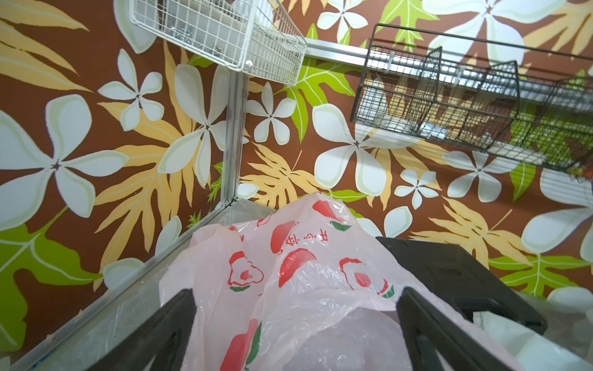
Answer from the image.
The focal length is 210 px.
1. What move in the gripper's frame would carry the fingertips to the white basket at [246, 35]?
Left 5.0 centimetres, up 11.8 centimetres and forward 18.8 centimetres
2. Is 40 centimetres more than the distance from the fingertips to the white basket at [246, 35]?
Yep
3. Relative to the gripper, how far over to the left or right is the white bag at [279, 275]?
Left 1.8 centimetres
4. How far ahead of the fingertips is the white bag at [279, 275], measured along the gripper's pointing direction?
About 10.2 centimetres
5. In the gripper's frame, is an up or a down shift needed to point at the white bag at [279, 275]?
Down
